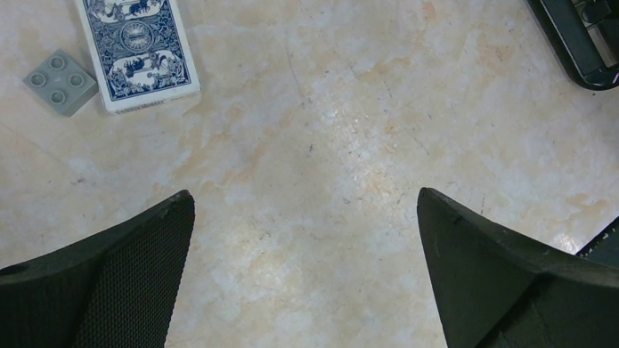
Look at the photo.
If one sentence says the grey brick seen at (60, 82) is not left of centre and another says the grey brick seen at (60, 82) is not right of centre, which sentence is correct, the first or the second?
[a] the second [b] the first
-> [a] the second
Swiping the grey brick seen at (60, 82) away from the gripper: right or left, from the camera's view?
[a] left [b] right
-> [a] left
